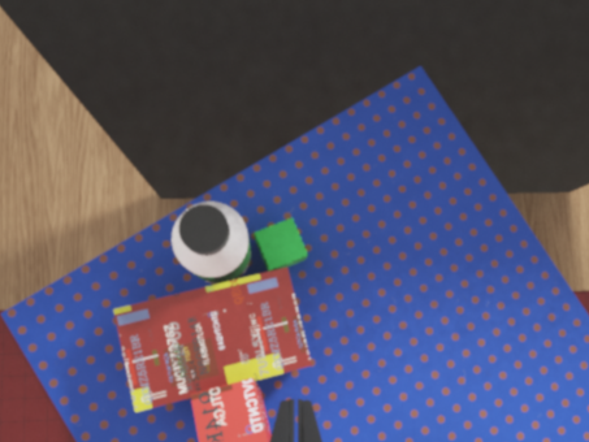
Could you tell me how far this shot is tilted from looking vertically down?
11 degrees
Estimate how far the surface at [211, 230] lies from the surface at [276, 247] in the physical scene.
10 cm
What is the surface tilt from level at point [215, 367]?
0 degrees
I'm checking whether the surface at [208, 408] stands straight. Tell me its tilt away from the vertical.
77 degrees
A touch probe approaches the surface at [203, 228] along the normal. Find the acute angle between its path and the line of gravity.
0 degrees
